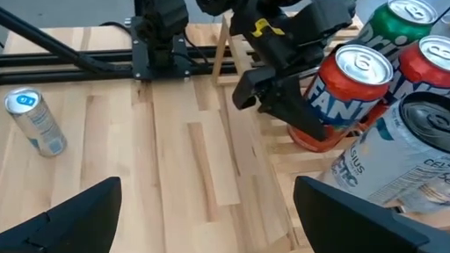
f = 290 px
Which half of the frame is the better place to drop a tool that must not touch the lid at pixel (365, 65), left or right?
left

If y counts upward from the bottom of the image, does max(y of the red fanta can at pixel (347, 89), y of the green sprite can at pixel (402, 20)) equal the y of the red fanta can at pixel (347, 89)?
no

